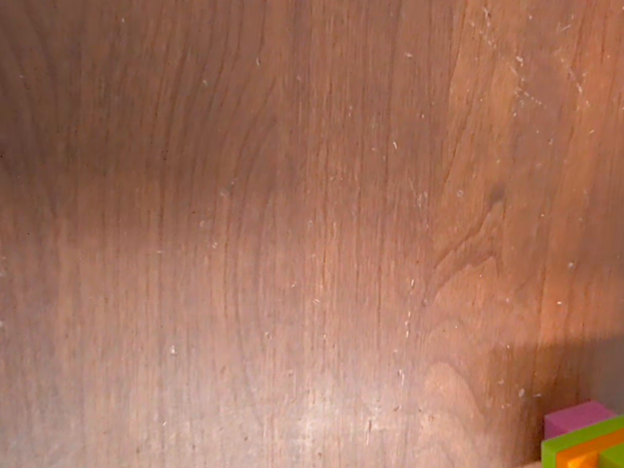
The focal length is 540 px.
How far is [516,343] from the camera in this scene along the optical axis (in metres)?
0.235

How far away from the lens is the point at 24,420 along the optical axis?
0.642ft

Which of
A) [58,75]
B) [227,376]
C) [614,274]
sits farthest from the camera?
[614,274]

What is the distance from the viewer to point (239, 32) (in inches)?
7.75

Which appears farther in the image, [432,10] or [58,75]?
[432,10]

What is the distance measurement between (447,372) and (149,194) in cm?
13.4

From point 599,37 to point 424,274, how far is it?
0.431 feet

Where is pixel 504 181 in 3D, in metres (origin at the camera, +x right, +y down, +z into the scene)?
(0.084, -0.021, 0.225)

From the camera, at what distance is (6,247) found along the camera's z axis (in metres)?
0.190

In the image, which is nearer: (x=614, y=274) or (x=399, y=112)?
(x=399, y=112)

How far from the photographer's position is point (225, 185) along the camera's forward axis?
0.659 feet

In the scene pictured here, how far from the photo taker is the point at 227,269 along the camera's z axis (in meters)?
0.204

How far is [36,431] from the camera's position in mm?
197

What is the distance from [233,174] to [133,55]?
0.045m

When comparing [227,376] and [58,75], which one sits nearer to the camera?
[58,75]

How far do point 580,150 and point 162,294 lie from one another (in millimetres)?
184

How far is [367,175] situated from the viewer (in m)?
0.211

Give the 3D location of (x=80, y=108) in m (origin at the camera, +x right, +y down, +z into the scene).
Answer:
(-0.068, -0.035, 0.190)

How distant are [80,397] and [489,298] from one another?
157mm

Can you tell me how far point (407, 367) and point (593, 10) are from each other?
0.172 m

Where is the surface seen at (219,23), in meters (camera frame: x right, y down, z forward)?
(-0.028, -0.065, 0.195)

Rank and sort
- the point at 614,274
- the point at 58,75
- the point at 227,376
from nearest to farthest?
the point at 58,75
the point at 227,376
the point at 614,274

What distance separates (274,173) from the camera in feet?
0.669
